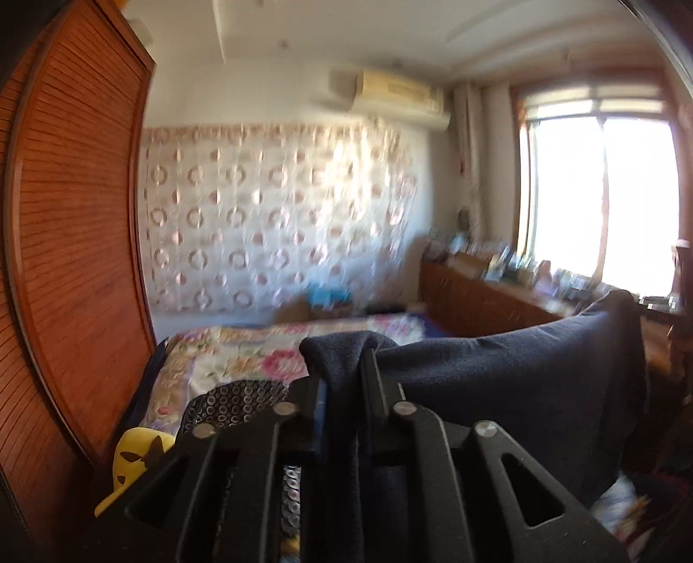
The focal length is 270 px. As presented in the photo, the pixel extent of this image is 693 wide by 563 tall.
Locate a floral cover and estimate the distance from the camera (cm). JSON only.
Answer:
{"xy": [243, 354], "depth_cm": 115.2}

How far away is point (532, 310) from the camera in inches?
50.61

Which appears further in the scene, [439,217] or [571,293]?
[439,217]

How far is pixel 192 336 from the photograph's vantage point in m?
1.198

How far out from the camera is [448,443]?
0.200 ft

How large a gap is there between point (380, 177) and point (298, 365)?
1.621 m

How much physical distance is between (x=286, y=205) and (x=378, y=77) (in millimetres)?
1314

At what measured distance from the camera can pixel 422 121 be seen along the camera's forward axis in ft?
6.177

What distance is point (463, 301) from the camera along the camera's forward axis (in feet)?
6.256

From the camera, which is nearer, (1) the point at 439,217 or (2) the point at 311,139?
(2) the point at 311,139

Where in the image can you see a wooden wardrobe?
(73, 243)

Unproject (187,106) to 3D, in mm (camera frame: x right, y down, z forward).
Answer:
(-1206, -1382, 1416)

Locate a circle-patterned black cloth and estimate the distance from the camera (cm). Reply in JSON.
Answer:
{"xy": [243, 398], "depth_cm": 40.1}

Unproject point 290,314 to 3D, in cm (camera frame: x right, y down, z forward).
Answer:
(-44.3, 22.6, 215.0)

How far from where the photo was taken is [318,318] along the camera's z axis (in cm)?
201.8

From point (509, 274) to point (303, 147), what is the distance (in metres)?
1.824

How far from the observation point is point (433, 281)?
2.262 m

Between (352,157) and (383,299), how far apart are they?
124.6cm

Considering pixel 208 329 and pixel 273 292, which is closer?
pixel 208 329

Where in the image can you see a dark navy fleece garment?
[519,381]

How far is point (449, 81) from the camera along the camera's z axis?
1710 mm
